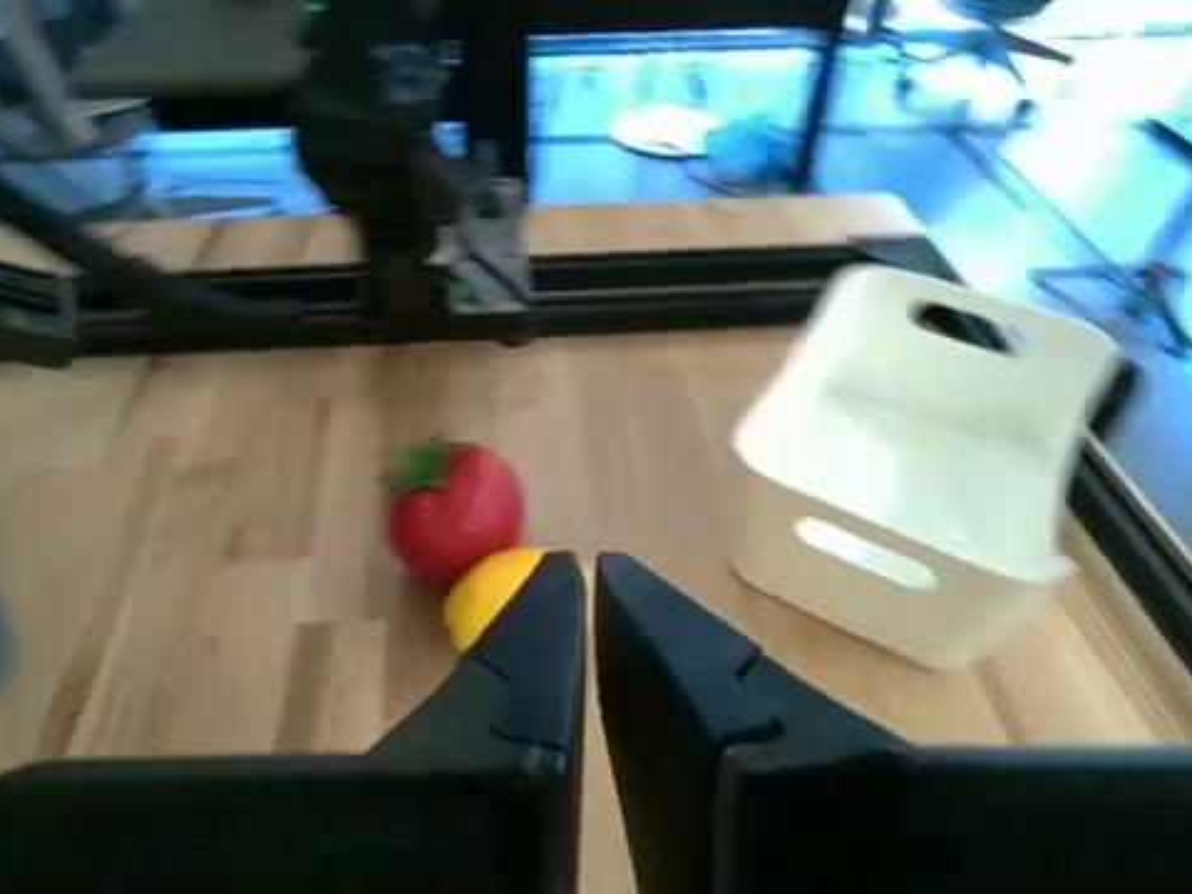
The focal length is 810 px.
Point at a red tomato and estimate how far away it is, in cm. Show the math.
Location: (455, 520)
Edge pixels: (391, 542), (509, 468)
Size in pixels = √((509 - 391)² + (542 - 468)²) = 139 px
Actual size ≈ 6.4 cm
Distance from the camera = focal length · actual size / size in pixels = 810 · 6.4 / 139 = 37.3 cm
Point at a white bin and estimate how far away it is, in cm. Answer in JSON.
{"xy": [910, 433], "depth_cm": 46.6}
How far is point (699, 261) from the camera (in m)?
0.576
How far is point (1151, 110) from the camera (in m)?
2.855
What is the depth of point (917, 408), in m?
0.475
